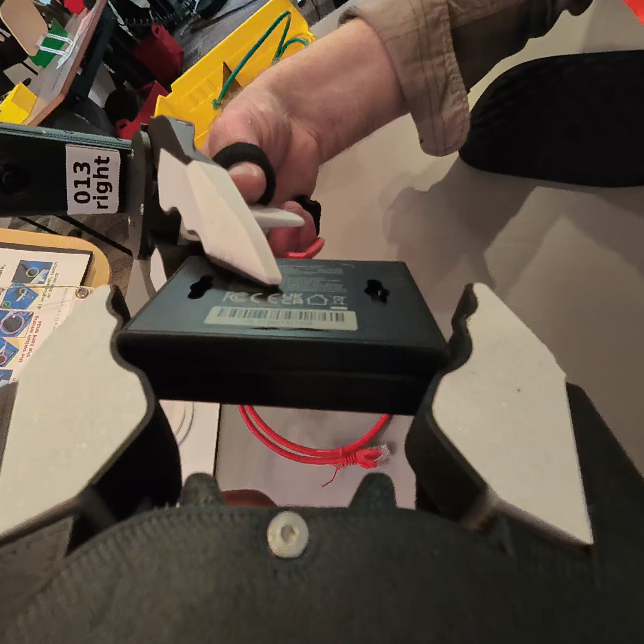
Prompt: Say which is nearer to the lens: the bench located at (540, 290) or the black ethernet switch located at (280, 338).
Response: black ethernet switch

Prompt: Could you work out the distance between the bench located at (540, 290) and the black ethernet switch located at (280, 338)? Report lengths in m.
Response: 0.29

Prompt: I want to know how far the point at (346, 358) is from the camera. Report lengths in m.
Response: 0.09

Prompt: How much distance separates the camera from the point at (243, 391)? Report lengths in m.
Response: 0.09

Prompt: What's the as-the-crow-flies distance from the point at (475, 630) to the point at (245, 32)? Report lengths in m.
Response: 0.71

Prompt: In this photo, does the point at (16, 210) lie less than 0.3 m from the point the shot was taken from? Yes or no?
Response: yes

